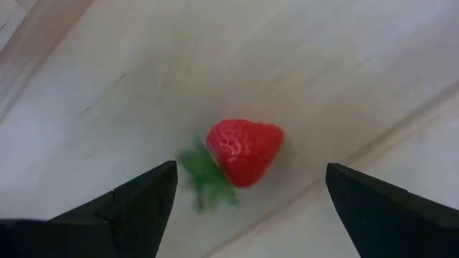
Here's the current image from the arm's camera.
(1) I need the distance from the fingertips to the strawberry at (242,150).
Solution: Distance from the claw tips to the strawberry at (242,150) is estimated at 17 mm.
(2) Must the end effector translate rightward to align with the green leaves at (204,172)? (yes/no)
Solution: No
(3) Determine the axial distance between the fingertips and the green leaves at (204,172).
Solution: Moving straight along its axis, the tool tip reaches the level of the green leaves at (204,172) after 14 mm.
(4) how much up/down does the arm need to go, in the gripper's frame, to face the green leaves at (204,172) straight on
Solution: To line the gripper up with the green leaves at (204,172) in its own frame, it must move 9 mm down.
